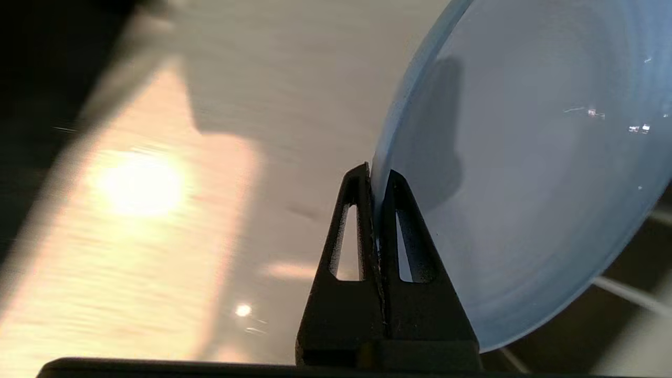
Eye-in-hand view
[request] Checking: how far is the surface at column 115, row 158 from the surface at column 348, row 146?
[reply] 131mm.
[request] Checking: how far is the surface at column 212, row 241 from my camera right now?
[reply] 209mm.
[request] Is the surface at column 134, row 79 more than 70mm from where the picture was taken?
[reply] Yes.
